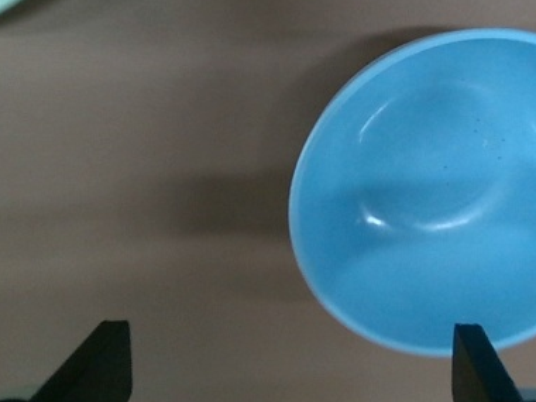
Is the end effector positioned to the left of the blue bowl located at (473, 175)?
Yes
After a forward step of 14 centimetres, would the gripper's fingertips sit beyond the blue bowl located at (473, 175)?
Yes
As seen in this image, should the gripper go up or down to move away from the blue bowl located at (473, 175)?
Down
